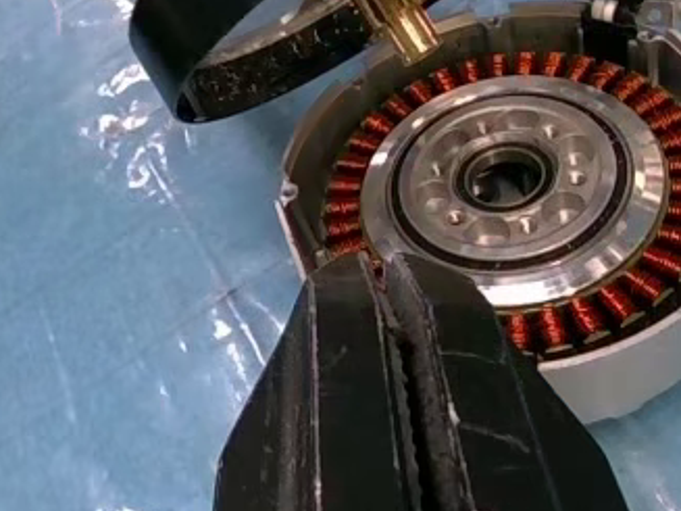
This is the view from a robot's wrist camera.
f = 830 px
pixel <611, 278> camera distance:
0.15 m.
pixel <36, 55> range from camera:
0.30 m.
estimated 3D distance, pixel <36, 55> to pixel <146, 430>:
0.17 m.
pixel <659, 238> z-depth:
0.15 m.
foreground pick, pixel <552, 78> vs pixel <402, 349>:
Pixel <402, 349>.
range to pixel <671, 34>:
0.17 m.
